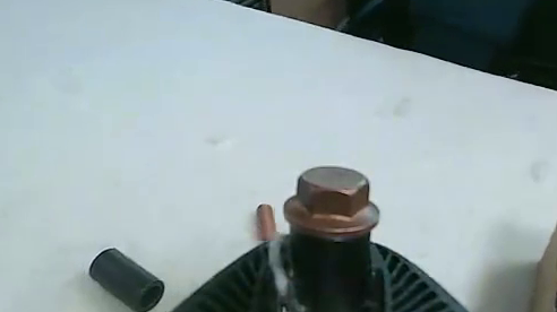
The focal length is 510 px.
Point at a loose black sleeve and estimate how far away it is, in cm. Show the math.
Position in the image: (127, 280)
Edges: (95, 257), (157, 303)
Apparent size = √((157 − 95)² + (303 − 257)²) = 77 px
True size ≈ 3.8 cm
Depth = focal length × true size / apparent size = 510 × 3.8 / 77 = 25.2 cm
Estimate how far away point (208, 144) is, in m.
0.335
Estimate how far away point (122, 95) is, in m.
0.380
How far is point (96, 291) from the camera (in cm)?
24.4
